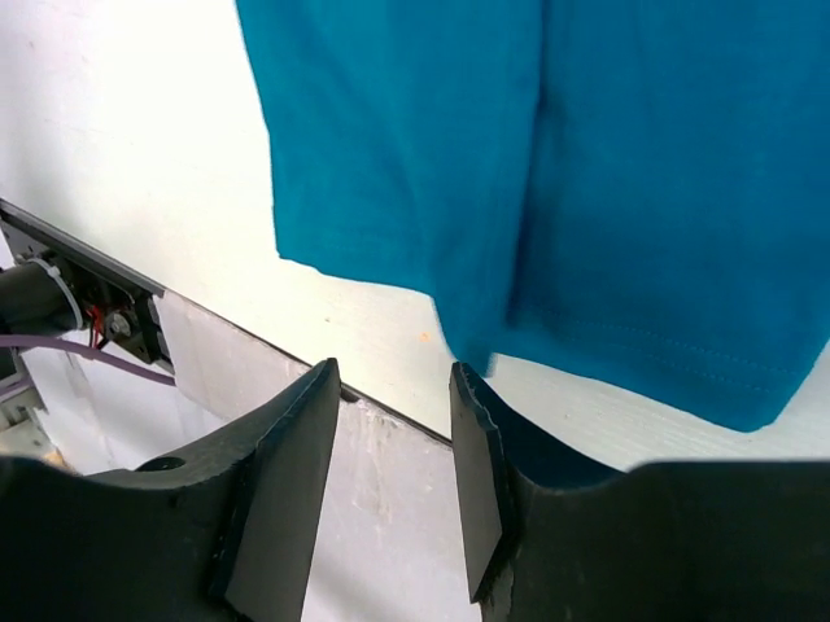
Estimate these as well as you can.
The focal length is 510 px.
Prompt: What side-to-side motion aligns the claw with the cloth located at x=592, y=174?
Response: 5.6 cm right

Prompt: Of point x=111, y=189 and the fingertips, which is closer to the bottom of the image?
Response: the fingertips

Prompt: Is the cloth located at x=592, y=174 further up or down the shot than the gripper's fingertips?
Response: up

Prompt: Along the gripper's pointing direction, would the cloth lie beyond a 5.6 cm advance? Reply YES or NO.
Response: NO

